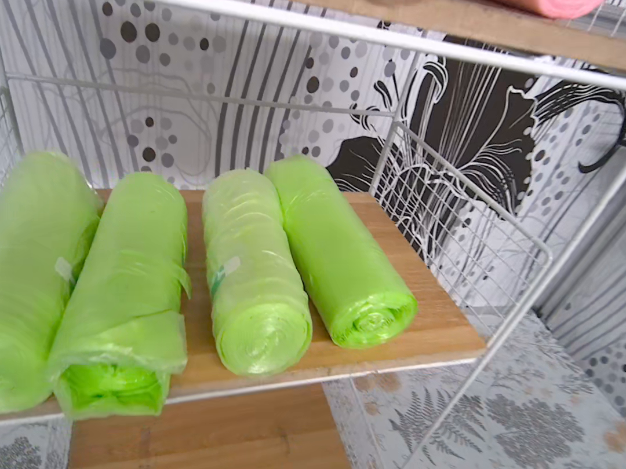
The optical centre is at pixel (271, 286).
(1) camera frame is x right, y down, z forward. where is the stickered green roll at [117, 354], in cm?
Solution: (-6.1, 2.2, 14.7)
